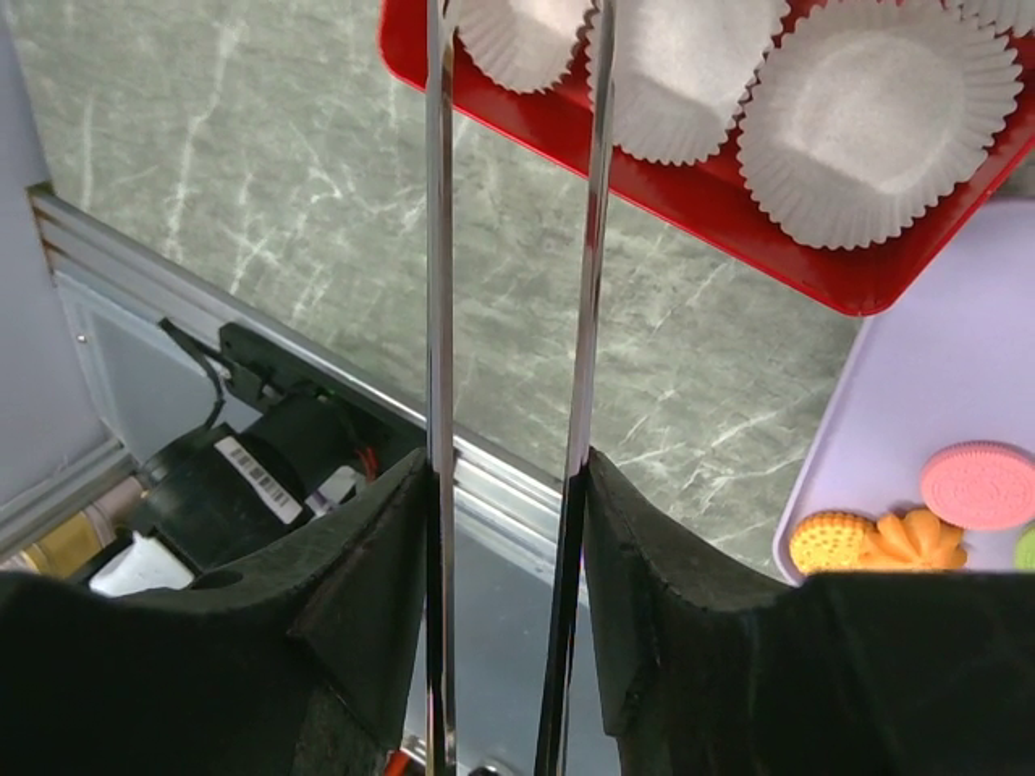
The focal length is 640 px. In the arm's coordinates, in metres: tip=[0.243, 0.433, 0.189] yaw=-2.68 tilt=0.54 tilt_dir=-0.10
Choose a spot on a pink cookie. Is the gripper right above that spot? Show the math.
Pink cookie: at (979, 484)
Spot straight below the gripper: (699, 228)
Error right in the picture ≈ 0.136 m
Error up in the picture ≈ -0.090 m
Picture right, in the arm's axes = (cos(yaw), sin(yaw)) = (cos(-2.68), sin(-2.68)) = (-0.895, -0.445)
Picture up, in the arm's axes = (-sin(yaw), cos(yaw)) = (0.445, -0.895)
Move = error right · picture right + error up · picture up = 0.136 · (-0.895, -0.445) + (-0.090) · (0.445, -0.895) = (-0.162, 0.020) m
Target = tip + move = (0.243, 0.433) + (-0.162, 0.020) = (0.081, 0.453) m
Length of the move = √((-0.162)² + 0.020²) = 0.163 m
Lined up (within 0.02 m)? 0.163 ≥ 0.02, so no
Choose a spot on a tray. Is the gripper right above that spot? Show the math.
Tray: at (940, 371)
Spot straight below the gripper: (699, 228)
Error right in the picture ≈ 0.106 m
Error up in the picture ≈ -0.043 m
Picture right, in the arm's axes = (cos(yaw), sin(yaw)) = (cos(-2.68), sin(-2.68)) = (-0.895, -0.445)
Picture up, in the arm's axes = (-sin(yaw), cos(yaw)) = (0.445, -0.895)
Move = error right · picture right + error up · picture up = 0.106 · (-0.895, -0.445) + (-0.043) · (0.445, -0.895) = (-0.114, -0.009) m
Target = tip + move = (0.243, 0.433) + (-0.114, -0.009) = (0.129, 0.424) m
Length of the move = √((-0.114)² + (-0.009)²) = 0.114 m
Lined up (within 0.02 m)? 0.114 ≥ 0.02, so no
